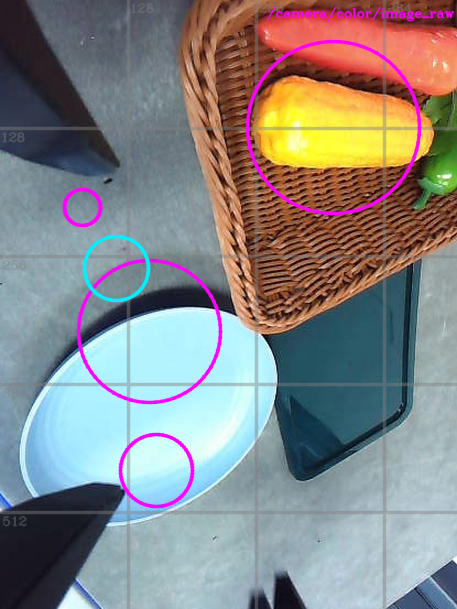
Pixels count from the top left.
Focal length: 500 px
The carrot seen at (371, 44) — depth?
About 28.9 cm

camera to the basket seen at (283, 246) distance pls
About 35.7 cm

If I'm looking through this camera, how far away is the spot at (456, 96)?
About 34.5 cm

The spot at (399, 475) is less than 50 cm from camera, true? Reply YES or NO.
NO

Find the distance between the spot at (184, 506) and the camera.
About 47.5 cm

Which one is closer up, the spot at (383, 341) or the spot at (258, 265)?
The spot at (258, 265)

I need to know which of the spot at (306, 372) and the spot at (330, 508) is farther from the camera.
The spot at (330, 508)

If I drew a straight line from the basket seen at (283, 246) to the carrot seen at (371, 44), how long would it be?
About 13.0 cm

